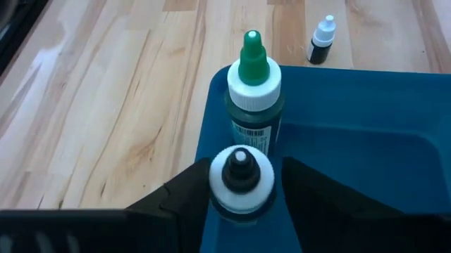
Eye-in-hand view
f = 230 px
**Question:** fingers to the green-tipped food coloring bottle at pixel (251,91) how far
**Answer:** 37 millimeters

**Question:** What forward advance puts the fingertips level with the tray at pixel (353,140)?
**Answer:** 79 millimeters

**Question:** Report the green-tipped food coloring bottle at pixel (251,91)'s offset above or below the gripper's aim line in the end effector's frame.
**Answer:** up: 35 millimeters

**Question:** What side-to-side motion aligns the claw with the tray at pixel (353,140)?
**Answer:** right: 96 millimeters

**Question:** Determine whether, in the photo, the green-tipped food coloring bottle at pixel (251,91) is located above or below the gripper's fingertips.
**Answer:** above

